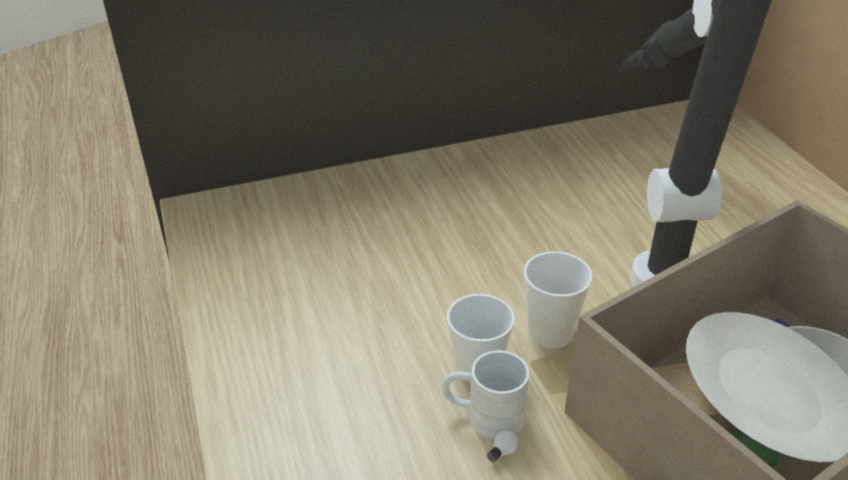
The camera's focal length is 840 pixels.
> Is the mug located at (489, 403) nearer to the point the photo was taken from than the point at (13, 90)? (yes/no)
Yes
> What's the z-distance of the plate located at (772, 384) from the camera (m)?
~1.02 m
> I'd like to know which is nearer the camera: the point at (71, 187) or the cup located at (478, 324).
The cup located at (478, 324)
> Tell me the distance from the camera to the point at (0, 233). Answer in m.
~2.60 m
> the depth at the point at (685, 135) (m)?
~1.08 m
